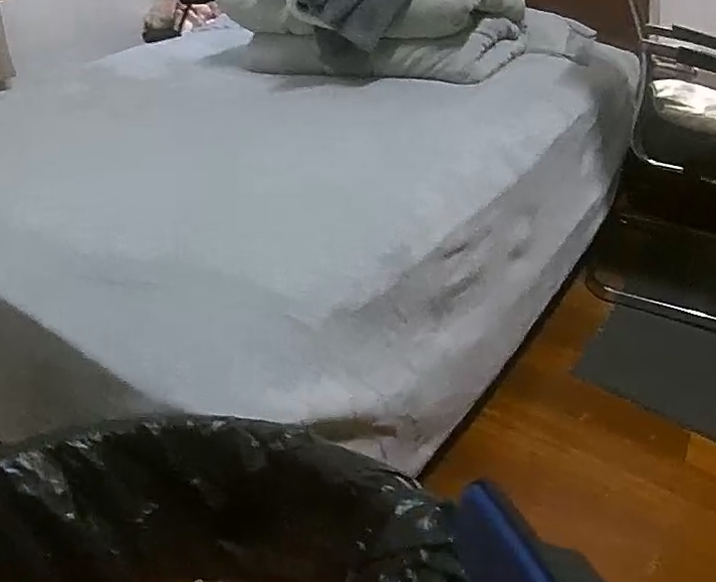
How far away does the black bag at column 435, row 545 sit from the point where this was shot? I need it in millimeters. Digits only. -> 261
which one closer to camera, point column 161, row 69 or point column 313, row 195? -> point column 313, row 195
Determine the distance from the black bag at column 435, row 545 to point column 495, row 42. I need it in millimeters. Digits only. -> 1486
Guess how far point column 389, row 44 is from the lens. I need it in millimeters. Digits only. -> 1381
